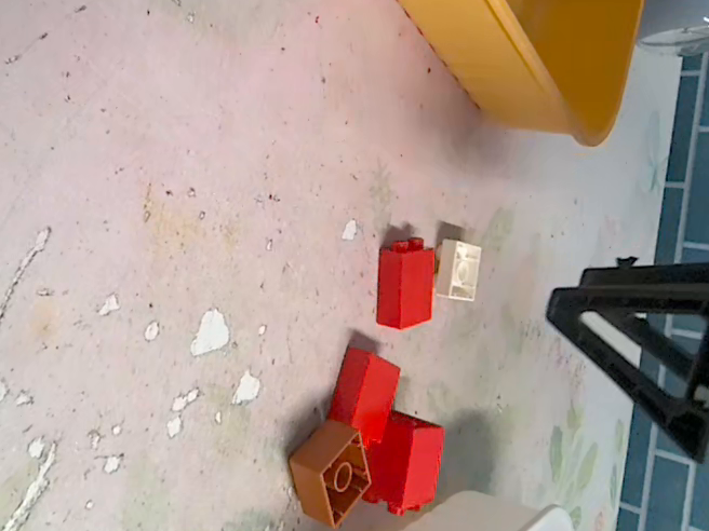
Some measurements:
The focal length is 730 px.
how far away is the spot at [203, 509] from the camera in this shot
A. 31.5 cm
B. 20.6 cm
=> A
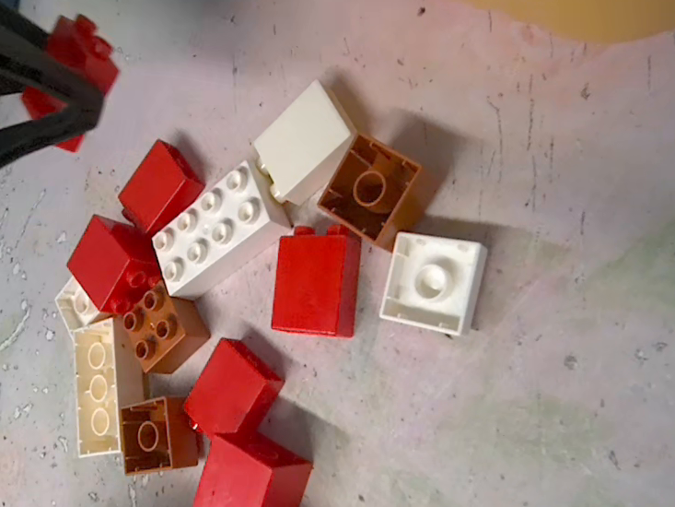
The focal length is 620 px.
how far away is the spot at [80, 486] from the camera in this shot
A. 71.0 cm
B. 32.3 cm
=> B
